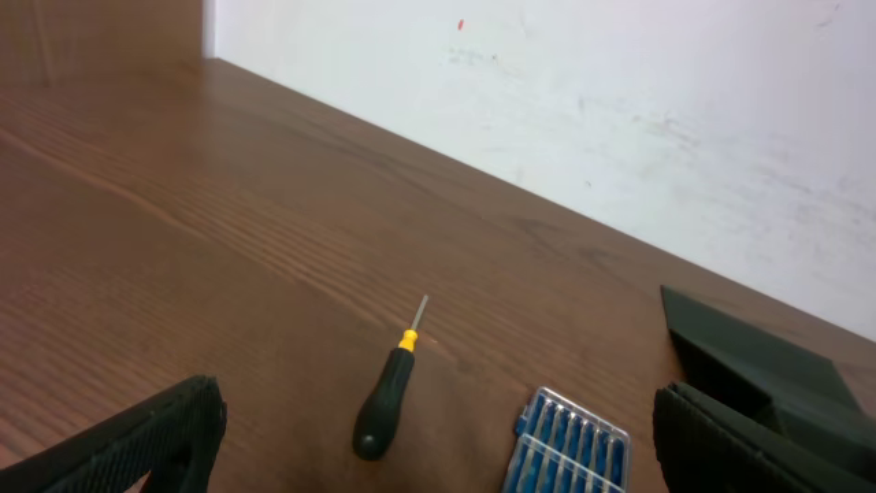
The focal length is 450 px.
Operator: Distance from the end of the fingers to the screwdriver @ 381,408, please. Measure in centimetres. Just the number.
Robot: 17.8
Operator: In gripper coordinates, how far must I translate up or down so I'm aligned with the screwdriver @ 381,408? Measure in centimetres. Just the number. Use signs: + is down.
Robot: 12.6
